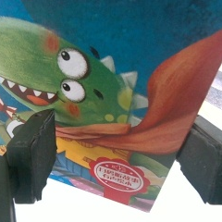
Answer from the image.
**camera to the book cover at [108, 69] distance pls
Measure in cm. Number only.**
7.4

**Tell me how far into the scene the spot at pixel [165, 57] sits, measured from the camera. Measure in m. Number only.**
0.067

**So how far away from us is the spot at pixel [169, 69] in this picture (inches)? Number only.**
2.7

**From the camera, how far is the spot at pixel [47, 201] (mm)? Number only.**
220

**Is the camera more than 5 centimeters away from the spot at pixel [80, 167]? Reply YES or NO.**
YES

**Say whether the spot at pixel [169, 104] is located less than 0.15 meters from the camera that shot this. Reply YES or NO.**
YES

